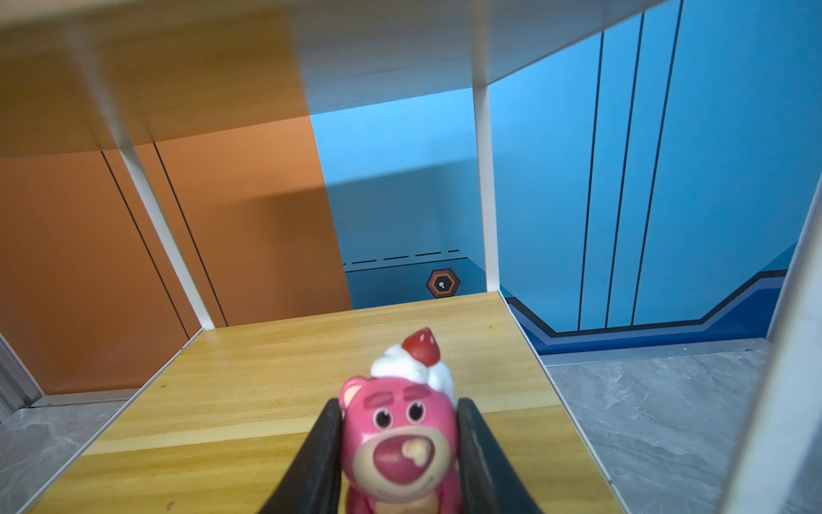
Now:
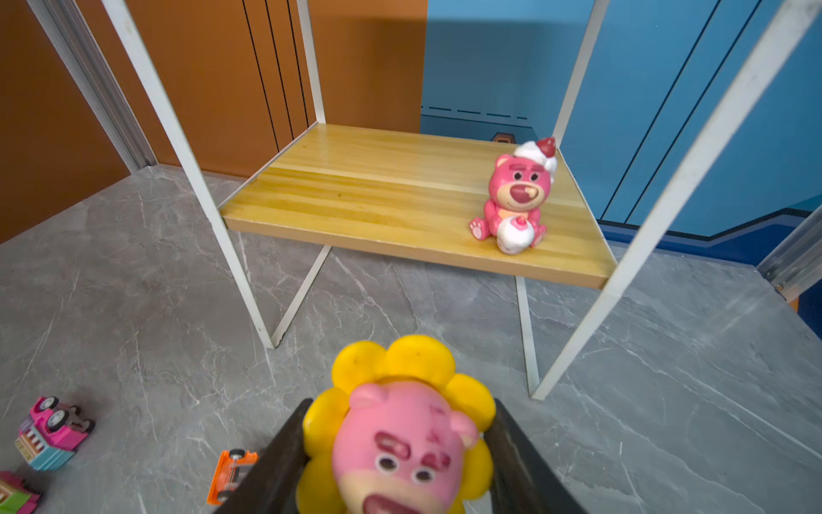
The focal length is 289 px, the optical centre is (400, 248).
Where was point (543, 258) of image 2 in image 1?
out of view
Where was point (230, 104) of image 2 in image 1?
[128, 310]
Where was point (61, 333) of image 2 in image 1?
out of view
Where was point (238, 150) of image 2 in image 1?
[144, 356]
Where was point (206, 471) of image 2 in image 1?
out of view
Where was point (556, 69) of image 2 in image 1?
[471, 200]
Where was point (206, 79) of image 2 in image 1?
[97, 291]
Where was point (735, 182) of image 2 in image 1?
[695, 260]
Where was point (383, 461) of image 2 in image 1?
out of view
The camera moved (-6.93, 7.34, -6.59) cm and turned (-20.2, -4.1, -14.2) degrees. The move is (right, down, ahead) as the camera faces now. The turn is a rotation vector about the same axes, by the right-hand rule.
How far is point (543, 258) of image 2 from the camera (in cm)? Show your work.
Same point in image 1: out of view, so can't triangulate
Depth by eye ~ 19.2 cm
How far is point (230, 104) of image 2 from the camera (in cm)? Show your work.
Same point in image 1: (128, 310)
Lens distortion: small, but non-square pixels can throw off triangulation
Depth by eye ~ 53.0 cm
